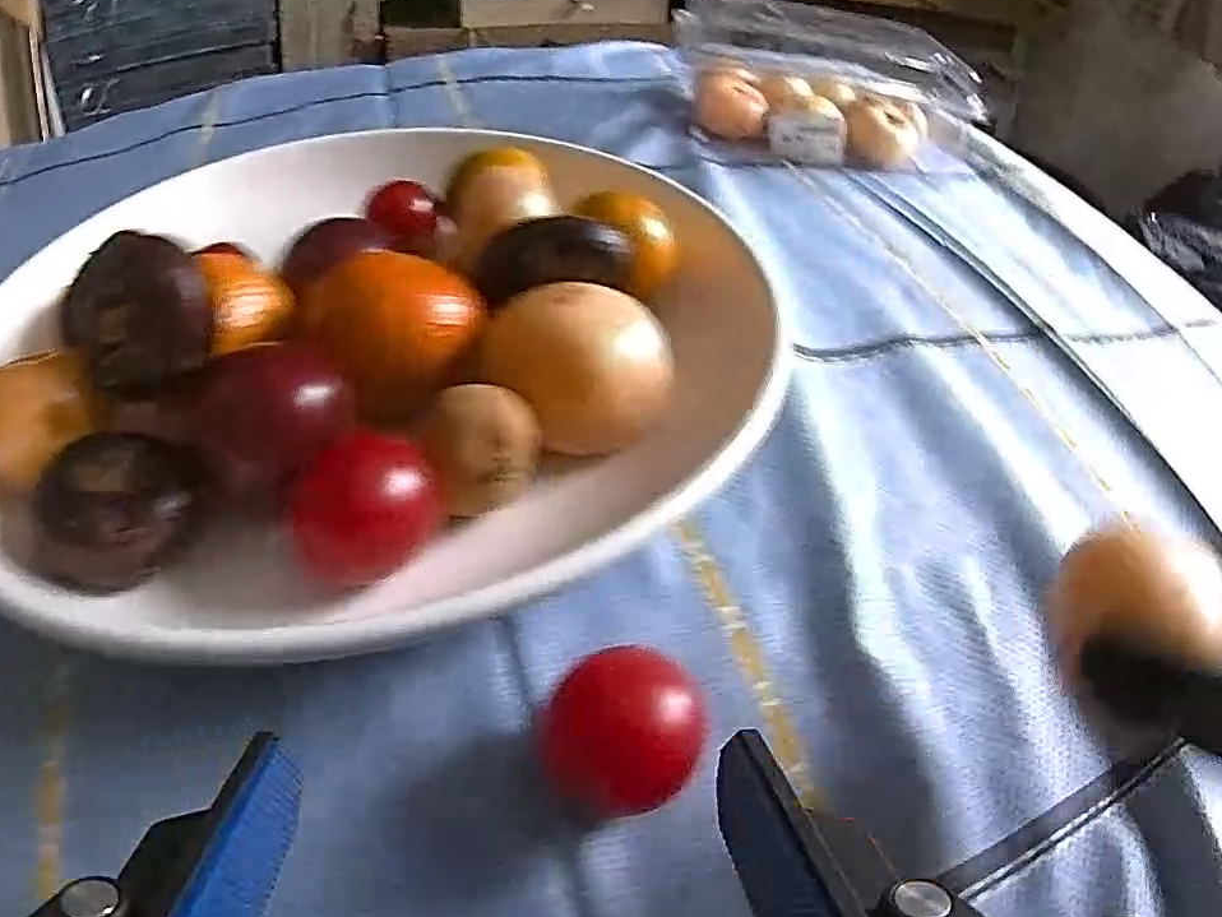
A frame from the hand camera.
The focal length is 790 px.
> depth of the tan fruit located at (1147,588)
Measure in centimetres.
Maybe 10.9 centimetres.
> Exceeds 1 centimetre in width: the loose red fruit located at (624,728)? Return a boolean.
True
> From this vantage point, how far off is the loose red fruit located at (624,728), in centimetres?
13.0 centimetres from the camera.
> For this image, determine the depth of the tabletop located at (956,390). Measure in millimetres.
Looks like 235 millimetres.
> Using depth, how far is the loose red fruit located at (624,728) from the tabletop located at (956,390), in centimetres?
It's about 18.9 centimetres.
